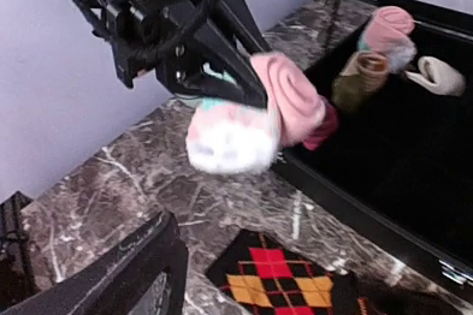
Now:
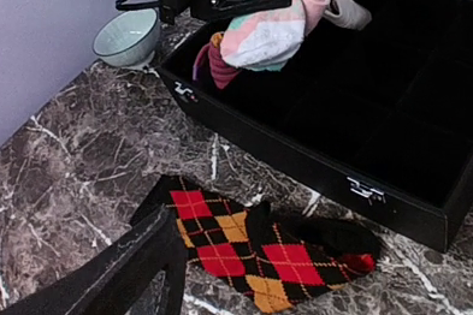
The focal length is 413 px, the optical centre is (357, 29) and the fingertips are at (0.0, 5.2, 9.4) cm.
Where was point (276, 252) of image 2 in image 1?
out of view
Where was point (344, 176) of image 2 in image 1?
[436, 258]
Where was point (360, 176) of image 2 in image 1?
[452, 259]
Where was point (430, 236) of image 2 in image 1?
out of view
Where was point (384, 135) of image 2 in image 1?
out of view
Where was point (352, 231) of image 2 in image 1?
[434, 306]
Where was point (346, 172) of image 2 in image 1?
[437, 254]
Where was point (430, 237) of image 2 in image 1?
out of view
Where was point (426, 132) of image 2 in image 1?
out of view
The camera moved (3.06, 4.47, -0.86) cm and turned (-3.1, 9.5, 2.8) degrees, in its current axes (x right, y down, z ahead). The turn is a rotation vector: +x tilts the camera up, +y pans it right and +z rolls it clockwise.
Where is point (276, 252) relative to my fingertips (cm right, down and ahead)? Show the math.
Same point in image 1: out of view, so can't triangulate
Depth by eye ~ 29.1 cm
Right of the camera ~ -6.4 cm
Down from the camera ~ 17.7 cm
Offset = (right, down, depth) - fingertips = (-6.4, 17.7, 29.1) - (0.0, 5.2, 9.4) = (-6.4, 12.5, 19.7) cm
Would the fingertips close on that exact spot? no
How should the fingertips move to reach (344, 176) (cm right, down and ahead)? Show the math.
Same point in image 1: (436, 258)
Lens distortion: too large to triangulate
Depth by eye ~ 29.7 cm
Right of the camera ~ -0.9 cm
Down from the camera ~ 11.0 cm
Offset = (right, down, depth) - fingertips = (-0.9, 11.0, 29.7) - (0.0, 5.2, 9.4) = (-0.9, 5.8, 20.3) cm
Would the fingertips close on that exact spot? no
